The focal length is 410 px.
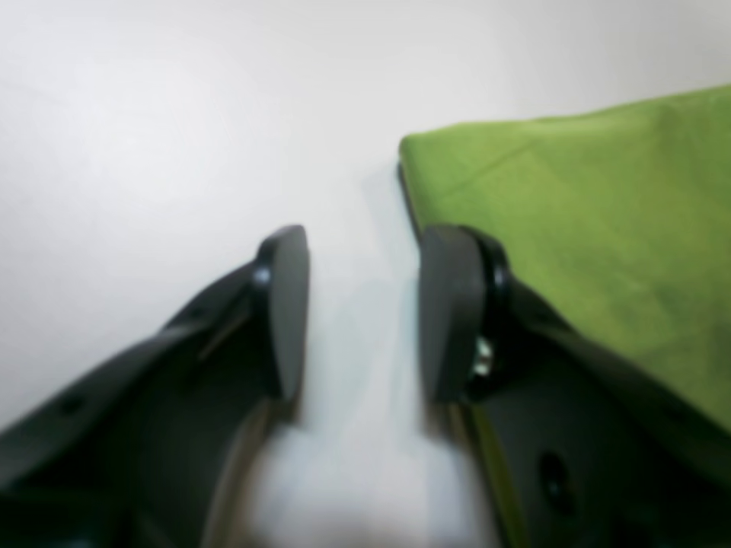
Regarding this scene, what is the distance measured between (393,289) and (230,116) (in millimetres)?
67

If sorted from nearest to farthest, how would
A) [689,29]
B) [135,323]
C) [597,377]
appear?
[597,377]
[135,323]
[689,29]

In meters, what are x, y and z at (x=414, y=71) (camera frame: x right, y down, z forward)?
(0.016, -0.064, 0.132)

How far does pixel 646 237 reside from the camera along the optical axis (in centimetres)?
12.6

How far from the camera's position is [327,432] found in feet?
0.370

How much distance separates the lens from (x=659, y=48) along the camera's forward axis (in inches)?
6.42

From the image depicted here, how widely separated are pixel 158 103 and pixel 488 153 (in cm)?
9.1

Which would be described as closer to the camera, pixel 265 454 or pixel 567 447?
pixel 567 447

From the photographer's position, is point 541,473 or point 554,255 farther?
point 554,255

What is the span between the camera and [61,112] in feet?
0.351

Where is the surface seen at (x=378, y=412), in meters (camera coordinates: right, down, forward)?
(0.004, 0.039, 0.116)

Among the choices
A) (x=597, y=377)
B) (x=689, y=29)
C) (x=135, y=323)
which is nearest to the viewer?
(x=597, y=377)

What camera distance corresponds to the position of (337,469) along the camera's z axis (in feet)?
0.368

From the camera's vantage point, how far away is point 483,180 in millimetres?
115

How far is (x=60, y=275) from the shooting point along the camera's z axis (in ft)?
0.335

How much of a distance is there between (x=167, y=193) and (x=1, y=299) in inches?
1.80

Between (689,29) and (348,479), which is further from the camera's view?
(689,29)

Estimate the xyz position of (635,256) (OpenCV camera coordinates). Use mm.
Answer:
(81, -5, 122)

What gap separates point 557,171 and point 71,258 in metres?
0.134

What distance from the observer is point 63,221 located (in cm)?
10.4

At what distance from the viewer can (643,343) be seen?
0.119 meters

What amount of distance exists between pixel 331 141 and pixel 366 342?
59 millimetres

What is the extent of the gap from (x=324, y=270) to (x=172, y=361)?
57 mm
